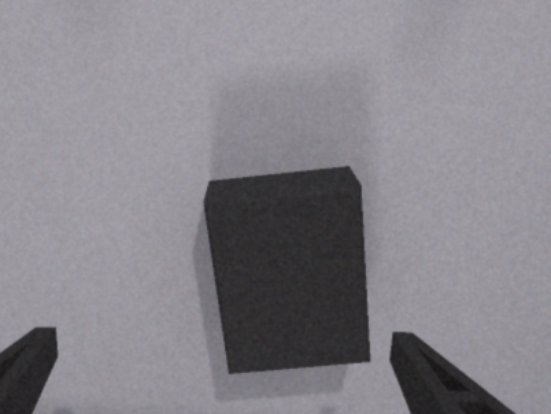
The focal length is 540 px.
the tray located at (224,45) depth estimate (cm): 14.5
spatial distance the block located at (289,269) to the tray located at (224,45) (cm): 6.3
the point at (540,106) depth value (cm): 15.4
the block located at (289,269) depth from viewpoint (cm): 14.6
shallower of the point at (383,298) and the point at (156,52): point at (156,52)
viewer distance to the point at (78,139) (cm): 15.2
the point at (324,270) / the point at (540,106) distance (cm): 7.6
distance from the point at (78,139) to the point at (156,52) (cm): 3.4
